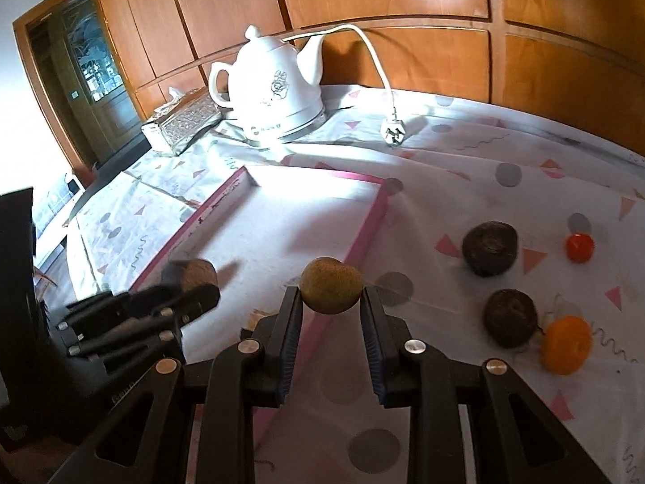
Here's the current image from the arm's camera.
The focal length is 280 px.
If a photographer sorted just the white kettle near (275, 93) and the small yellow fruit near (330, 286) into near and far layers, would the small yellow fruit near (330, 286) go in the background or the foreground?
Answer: The foreground.
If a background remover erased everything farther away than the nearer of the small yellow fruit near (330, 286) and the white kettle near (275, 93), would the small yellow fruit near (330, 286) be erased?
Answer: No.
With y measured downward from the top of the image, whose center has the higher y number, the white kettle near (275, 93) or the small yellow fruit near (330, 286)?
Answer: The small yellow fruit.
